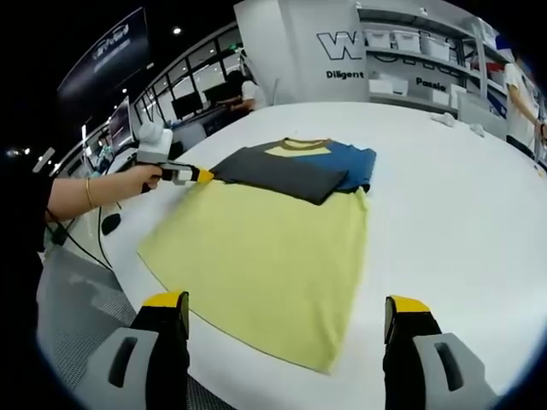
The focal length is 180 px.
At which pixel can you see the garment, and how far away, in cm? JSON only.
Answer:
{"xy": [266, 248], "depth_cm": 21.7}

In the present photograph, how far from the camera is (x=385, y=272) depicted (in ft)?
0.53

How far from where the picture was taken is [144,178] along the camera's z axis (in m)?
0.25

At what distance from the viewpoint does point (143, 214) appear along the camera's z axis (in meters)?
0.36

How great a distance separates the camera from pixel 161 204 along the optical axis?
14.62 inches

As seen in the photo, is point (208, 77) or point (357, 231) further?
point (208, 77)

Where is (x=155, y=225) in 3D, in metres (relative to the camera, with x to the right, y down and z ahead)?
(-0.268, 0.024, 0.311)

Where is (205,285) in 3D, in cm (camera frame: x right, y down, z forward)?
(-9.4, 8.7, 19.2)

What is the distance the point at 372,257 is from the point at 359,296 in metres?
0.05

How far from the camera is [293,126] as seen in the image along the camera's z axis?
573 millimetres

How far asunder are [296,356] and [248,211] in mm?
211

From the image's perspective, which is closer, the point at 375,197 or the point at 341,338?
the point at 341,338

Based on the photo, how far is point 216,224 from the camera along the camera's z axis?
0.27 m

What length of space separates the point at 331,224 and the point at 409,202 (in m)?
0.13

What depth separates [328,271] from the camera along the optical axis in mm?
178

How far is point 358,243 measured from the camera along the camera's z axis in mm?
194

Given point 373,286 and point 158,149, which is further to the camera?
point 158,149

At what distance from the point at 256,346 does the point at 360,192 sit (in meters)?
0.24
